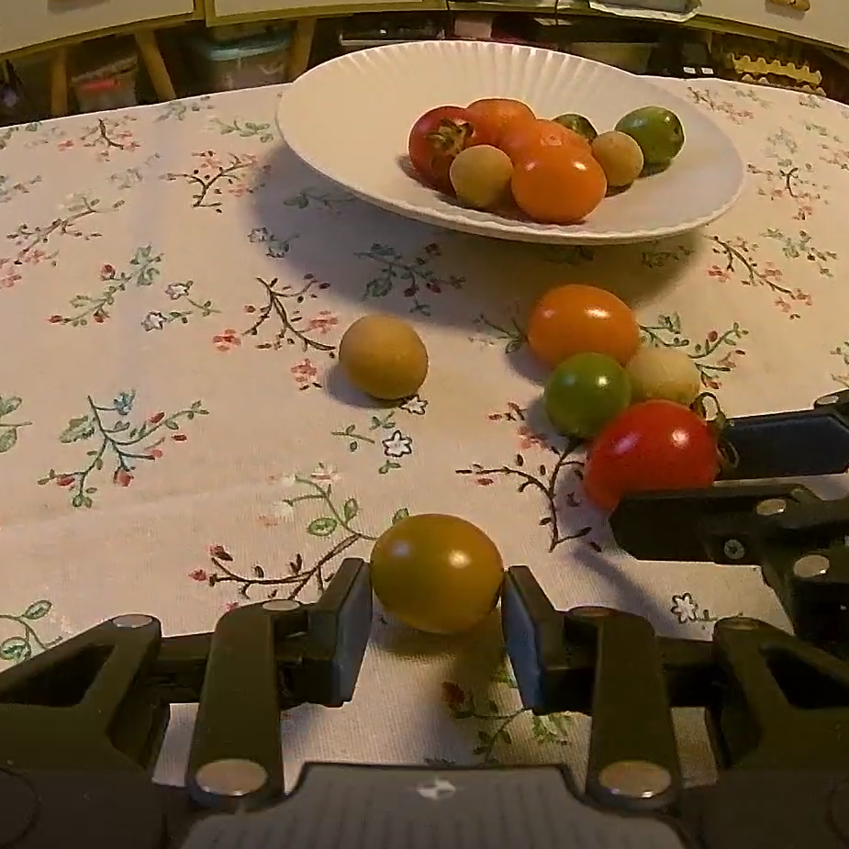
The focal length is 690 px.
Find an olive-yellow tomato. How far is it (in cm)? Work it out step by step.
Location: (438, 572)
Edges: (421, 632), (448, 515)
Span in the image = √((448 - 421)² + (632 - 515)²) = 120 px
Real span ≈ 2.7 cm
Depth = focal length · real span / span in the image = 690 · 2.7 / 120 = 15.5 cm
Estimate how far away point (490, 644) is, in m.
0.168
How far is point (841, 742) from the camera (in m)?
0.058
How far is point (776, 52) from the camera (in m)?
1.258
